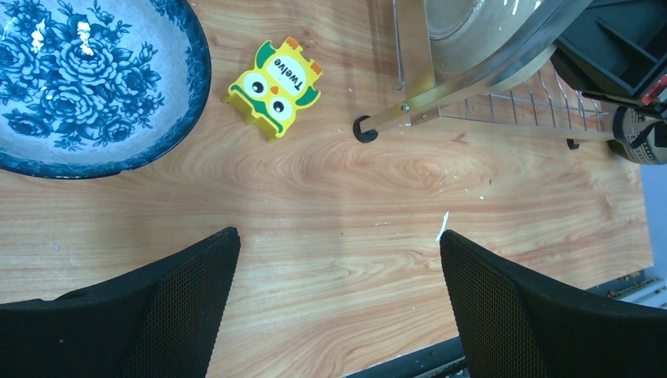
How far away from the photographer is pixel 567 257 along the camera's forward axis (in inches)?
18.19

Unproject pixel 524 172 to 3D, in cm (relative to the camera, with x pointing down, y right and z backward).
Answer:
(-2.6, 23.3, -42.5)

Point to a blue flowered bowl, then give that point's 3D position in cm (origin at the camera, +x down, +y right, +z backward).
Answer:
[78,86], at (-5.9, -14.6, -18.7)

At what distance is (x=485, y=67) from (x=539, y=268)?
338 mm

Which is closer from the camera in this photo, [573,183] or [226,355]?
[226,355]

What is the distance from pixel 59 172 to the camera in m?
0.14

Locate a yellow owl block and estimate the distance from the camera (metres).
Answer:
[275, 86], 0.240 metres

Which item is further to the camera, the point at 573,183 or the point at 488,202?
the point at 573,183

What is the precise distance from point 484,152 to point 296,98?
0.24 metres

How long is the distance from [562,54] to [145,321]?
28.2cm

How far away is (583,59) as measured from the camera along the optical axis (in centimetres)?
22.1

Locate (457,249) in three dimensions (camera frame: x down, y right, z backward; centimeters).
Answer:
(2.1, 4.4, -12.7)

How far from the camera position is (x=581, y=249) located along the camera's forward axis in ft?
1.59

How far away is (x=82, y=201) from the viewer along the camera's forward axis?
0.626ft

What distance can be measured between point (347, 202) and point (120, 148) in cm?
16.4

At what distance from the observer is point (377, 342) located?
0.29 metres

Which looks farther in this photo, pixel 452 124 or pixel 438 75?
pixel 452 124

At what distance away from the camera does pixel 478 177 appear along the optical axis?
0.38m

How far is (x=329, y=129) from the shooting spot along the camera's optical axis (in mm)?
282
